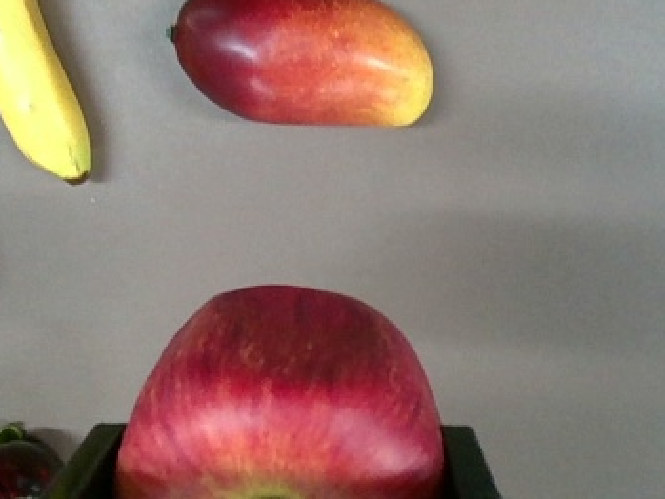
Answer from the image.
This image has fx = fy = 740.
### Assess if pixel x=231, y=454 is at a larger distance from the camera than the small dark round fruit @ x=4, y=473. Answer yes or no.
no

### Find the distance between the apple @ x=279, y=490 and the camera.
roughly 5.3 inches

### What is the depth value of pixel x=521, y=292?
roughly 15.7 inches

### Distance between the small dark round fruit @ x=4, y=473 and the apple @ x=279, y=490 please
roughly 12.0 inches

